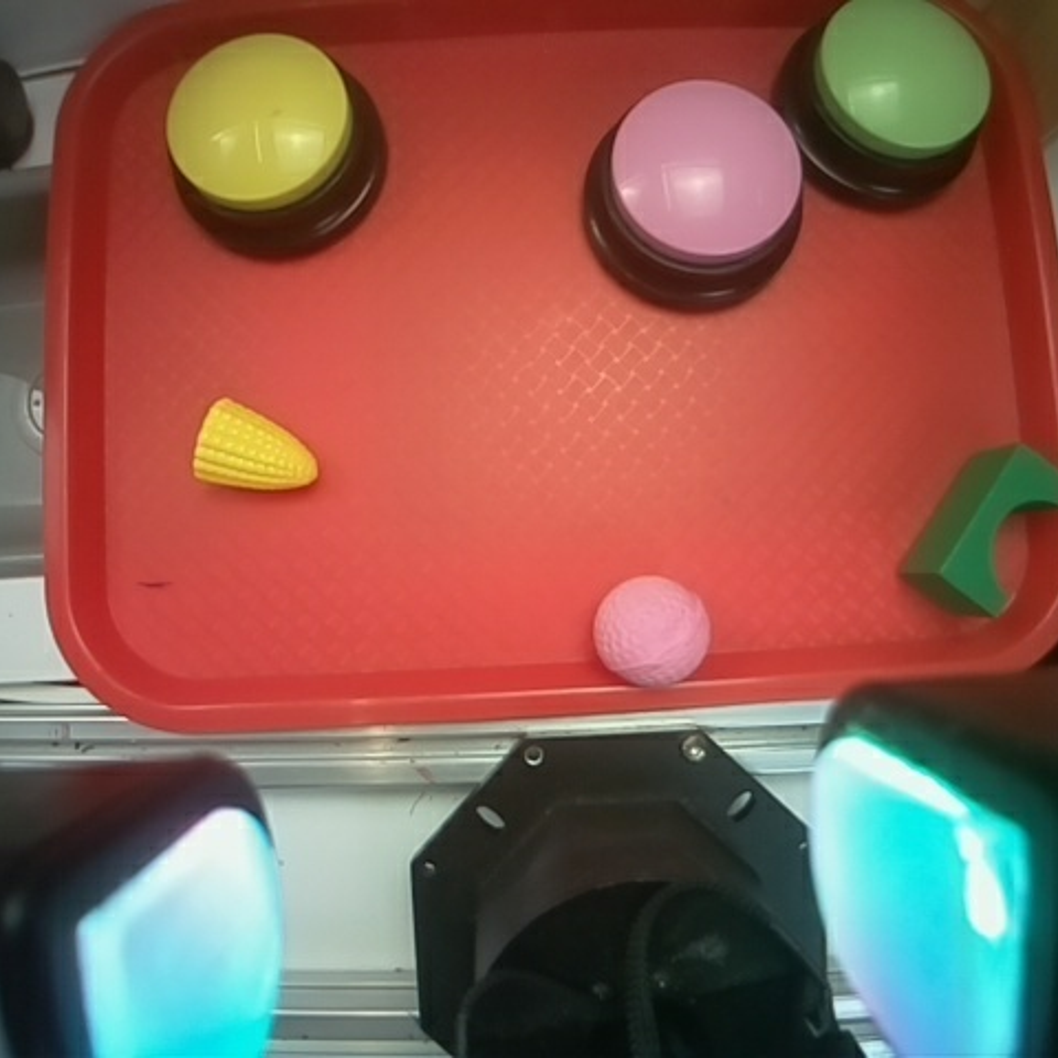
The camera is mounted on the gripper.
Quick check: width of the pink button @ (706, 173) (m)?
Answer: about 0.070 m
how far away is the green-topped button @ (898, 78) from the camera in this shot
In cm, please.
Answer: about 25.7 cm
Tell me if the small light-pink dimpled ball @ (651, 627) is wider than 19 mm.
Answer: yes
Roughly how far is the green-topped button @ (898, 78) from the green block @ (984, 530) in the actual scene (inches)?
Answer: about 6.7 in
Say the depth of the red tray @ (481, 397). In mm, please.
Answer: about 288 mm
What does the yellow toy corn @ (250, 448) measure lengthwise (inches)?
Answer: about 1.7 in
